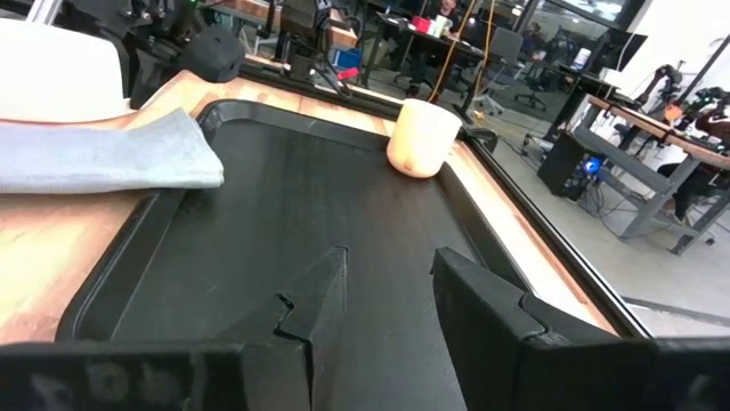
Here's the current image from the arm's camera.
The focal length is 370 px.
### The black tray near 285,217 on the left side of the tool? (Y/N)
Y

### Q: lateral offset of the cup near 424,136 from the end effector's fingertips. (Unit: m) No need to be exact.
The arm's lateral step to align the jaws with the cup near 424,136 is 0.07 meters right.

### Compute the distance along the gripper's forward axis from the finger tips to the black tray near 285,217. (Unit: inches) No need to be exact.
Looking down the gripper's axis, the fingertips are behind the black tray near 285,217 by 9 inches.

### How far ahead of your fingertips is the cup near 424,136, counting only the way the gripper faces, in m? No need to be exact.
The gripper's remaining advance to be level with the cup near 424,136 is 0.41 meters.

